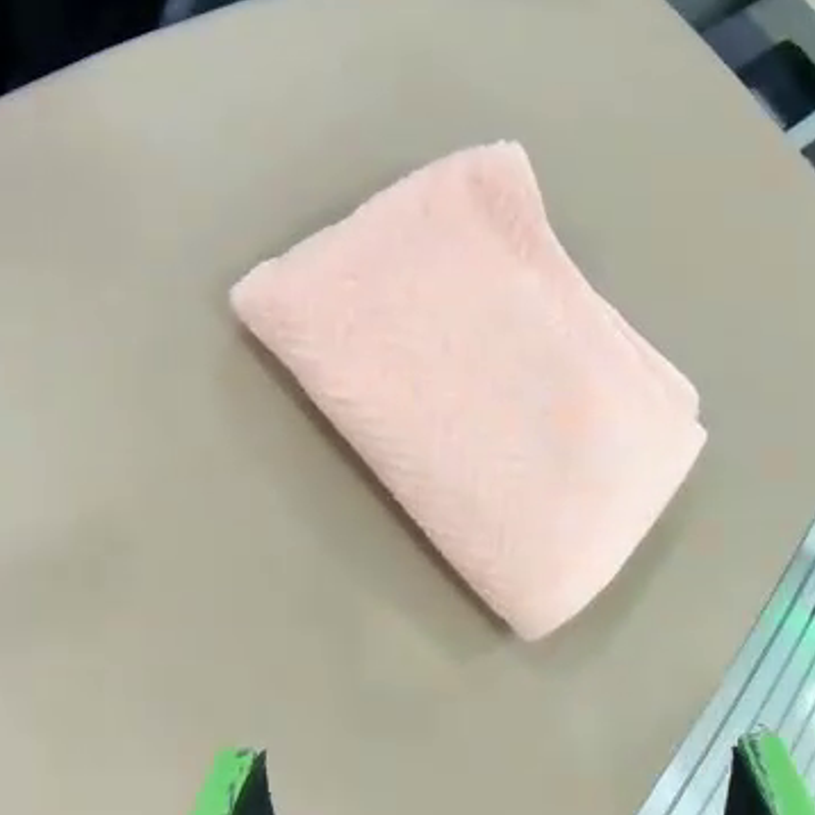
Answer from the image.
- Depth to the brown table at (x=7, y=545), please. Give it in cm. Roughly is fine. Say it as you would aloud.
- Thirty-five centimetres.
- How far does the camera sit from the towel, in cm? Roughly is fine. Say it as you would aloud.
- Forty-five centimetres.
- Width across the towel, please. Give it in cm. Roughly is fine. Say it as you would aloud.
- Twenty-four centimetres.
